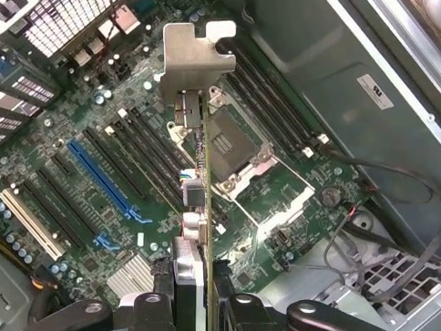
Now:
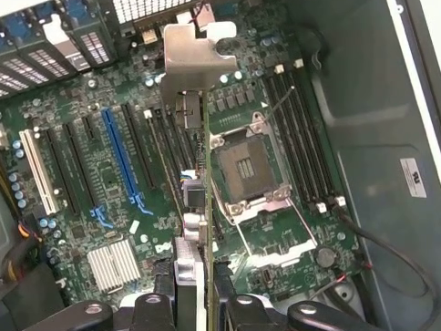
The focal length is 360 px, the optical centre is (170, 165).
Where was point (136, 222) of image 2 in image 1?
[140, 234]
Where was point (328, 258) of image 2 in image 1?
[333, 196]
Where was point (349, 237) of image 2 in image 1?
[346, 169]
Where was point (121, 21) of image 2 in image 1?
[48, 54]
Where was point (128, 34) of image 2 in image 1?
[61, 63]
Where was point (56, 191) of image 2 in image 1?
[55, 235]
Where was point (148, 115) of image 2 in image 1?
[110, 131]
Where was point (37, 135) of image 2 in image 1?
[16, 190]
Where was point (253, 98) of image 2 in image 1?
hidden
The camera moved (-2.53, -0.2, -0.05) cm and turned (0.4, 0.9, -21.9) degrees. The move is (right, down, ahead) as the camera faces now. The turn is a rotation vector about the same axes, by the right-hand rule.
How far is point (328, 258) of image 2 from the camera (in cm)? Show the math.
Same point in image 1: (333, 196)
Lens distortion: small
Without the rotation = (333, 196) rotated by (-0.4, -0.9, 21.9) degrees = (303, 255)
Disparity in x = 303 − 328 = -25 px
Pixels from centre = 303 − 170 = 133 px
Depth = (focal length × move right − pixels from centre × move ahead) / disparity = (360 × (-2.53) − 133 × (-0.05)) / (-25) = (-910.8 − (-6.65)) / (-25) = -904.15 / (-25) = 36.2 cm
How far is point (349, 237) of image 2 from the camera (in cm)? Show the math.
Same point in image 1: (346, 169)
Lens distortion: small
Without the rotation = (346, 169) rotated by (-0.4, -0.9, 21.9) degrees = (325, 235)
Disparity in x = 325 − 349 = -24 px
Pixels from centre = 325 − 170 = 155 px
Depth = (focal length × move right − pixels from centre × move ahead) / disparity = (360 × (-2.53) − 155 × (-0.05)) / (-24) = (-910.8 − (-7.75)) / (-24) = -903.05 / (-24) = 37.6 cm
